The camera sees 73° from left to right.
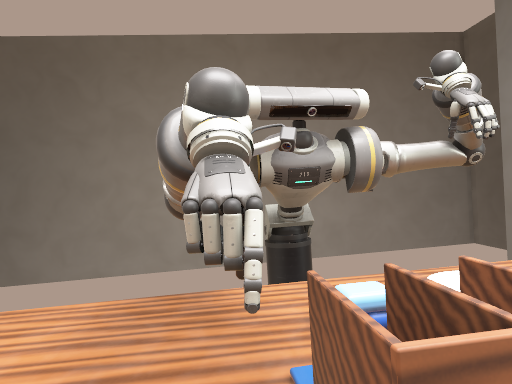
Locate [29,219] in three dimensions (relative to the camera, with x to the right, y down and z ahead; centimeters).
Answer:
(-265.6, 32.2, 405.7)

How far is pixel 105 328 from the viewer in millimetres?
551

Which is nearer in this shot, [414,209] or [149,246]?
[149,246]

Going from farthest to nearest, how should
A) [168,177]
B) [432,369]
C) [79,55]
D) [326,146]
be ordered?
[79,55] → [326,146] → [168,177] → [432,369]

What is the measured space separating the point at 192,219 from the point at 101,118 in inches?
172.08

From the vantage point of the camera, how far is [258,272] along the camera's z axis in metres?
0.247

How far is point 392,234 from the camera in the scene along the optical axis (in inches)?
182.10

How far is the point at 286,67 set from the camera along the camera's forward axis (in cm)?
442.0

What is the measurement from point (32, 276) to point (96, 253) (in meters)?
0.762

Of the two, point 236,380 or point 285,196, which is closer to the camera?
point 236,380

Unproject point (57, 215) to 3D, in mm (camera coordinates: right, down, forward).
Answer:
(-2349, 278, 4095)

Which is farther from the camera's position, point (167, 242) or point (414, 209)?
point (414, 209)

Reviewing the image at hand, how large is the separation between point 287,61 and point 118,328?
435.1 cm

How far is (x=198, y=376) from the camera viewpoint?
393 millimetres

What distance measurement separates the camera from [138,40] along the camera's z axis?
4.188 metres

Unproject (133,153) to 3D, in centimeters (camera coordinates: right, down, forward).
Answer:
(-148.6, -46.7, 419.6)

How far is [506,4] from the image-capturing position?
2818 millimetres

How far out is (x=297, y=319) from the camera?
53.8cm

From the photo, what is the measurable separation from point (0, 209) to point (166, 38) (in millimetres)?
2806

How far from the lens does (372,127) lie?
4.574m

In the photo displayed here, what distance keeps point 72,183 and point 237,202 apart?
442.1cm

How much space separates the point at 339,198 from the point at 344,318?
14.500 ft

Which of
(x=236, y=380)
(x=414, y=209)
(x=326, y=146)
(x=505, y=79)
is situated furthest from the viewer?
(x=414, y=209)
